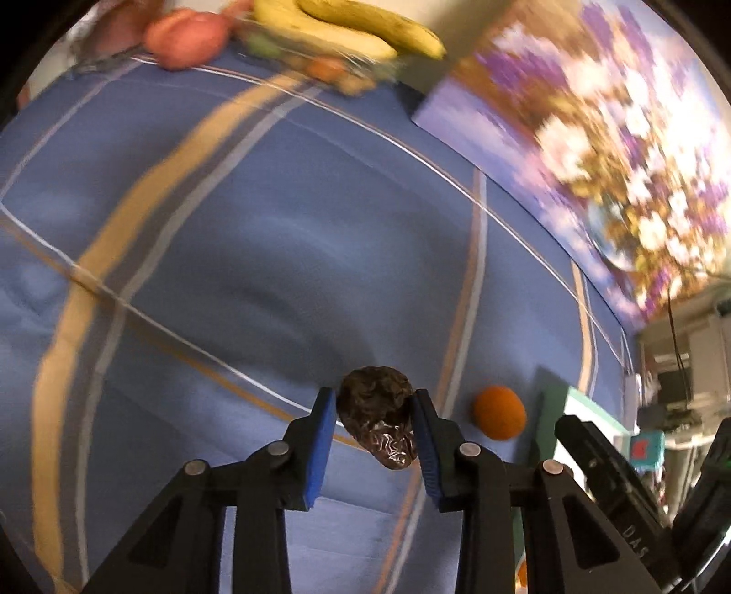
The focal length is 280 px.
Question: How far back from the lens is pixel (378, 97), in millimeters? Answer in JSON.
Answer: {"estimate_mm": 233}

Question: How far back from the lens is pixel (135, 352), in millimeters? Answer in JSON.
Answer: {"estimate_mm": 104}

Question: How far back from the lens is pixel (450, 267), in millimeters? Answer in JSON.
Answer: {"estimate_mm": 200}

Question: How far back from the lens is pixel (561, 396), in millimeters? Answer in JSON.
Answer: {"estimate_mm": 196}

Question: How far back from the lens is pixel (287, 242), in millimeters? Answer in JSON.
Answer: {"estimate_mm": 152}

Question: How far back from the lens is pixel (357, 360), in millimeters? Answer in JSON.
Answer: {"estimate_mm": 155}

